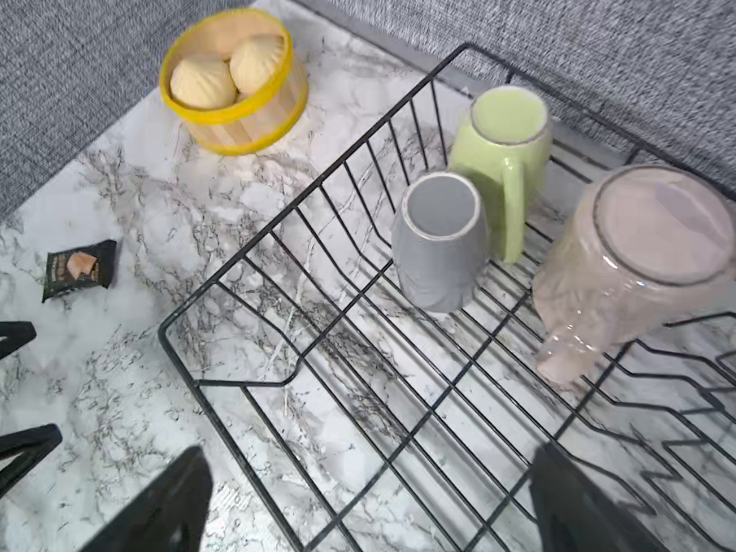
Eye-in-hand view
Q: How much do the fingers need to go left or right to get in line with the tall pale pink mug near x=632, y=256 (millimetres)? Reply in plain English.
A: To be in line with the tall pale pink mug near x=632, y=256, the fingertips should slide 144mm right.
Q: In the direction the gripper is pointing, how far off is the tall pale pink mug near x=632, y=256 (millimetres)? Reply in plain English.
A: Counting only the direction the gripper points, the tall pale pink mug near x=632, y=256 is ahead of the jaw tips by 126mm.
